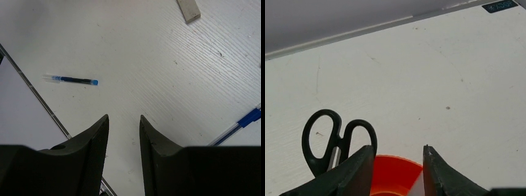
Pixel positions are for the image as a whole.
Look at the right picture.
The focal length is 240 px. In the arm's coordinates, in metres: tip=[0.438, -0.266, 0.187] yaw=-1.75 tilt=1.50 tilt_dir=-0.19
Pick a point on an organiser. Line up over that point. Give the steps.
Organiser: at (389, 177)
Where the gripper would land: (386, 191)
Gap right in the picture ≈ 0.004 m
Gap up in the picture ≈ 0.024 m
Picture right, in the arm's axes = (cos(yaw), sin(yaw)) = (cos(-1.75), sin(-1.75)) = (-0.178, -0.984)
Picture up, in the arm's axes = (-sin(yaw), cos(yaw)) = (0.984, -0.178)
Move = gap right · picture right + gap up · picture up = 0.004 · (-0.178, -0.984) + 0.024 · (0.984, -0.178) = (0.023, -0.008) m
Target = tip + move = (0.438, -0.266) + (0.023, -0.008) = (0.461, -0.274) m
Length of the move = √(0.023² + (-0.008)²) = 0.024 m
Lined up before the move (within 0.02 m)? 0.024 ≥ 0.02, so no
